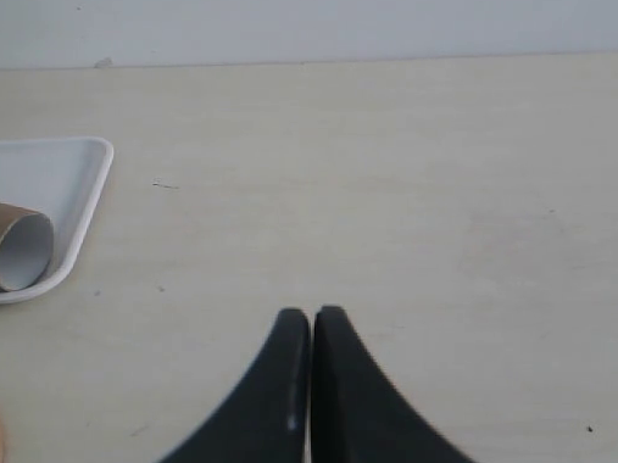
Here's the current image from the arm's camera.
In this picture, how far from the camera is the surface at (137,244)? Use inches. ~16.6 inches.
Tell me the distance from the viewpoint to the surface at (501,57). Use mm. ~650 millimetres.
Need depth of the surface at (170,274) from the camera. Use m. ~0.396 metres.
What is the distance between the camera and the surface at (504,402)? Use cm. ~31.2 centimetres.
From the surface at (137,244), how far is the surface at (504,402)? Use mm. ~257 millimetres.
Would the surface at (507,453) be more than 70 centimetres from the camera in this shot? No.
